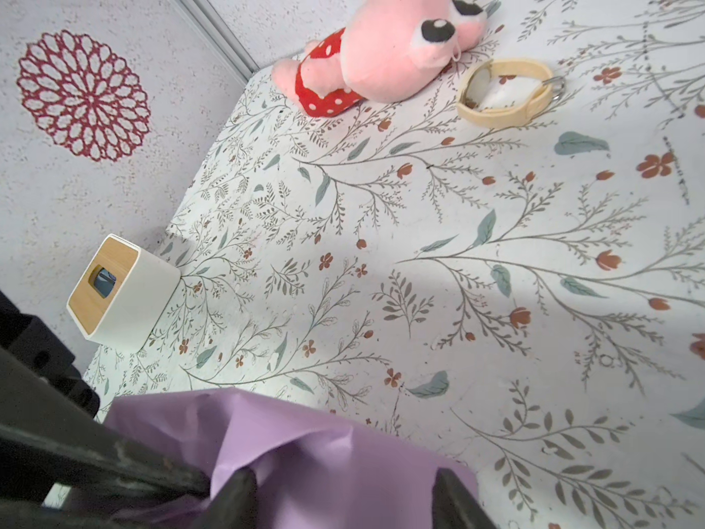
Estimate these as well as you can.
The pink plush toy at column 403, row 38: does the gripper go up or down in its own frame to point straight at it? Up.
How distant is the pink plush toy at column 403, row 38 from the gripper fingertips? 12.4 inches.
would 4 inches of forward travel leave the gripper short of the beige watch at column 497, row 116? Yes.
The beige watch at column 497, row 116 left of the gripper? No.
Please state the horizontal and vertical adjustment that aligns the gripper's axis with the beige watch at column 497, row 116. Right: 4.6 inches, then up: 3.3 inches.
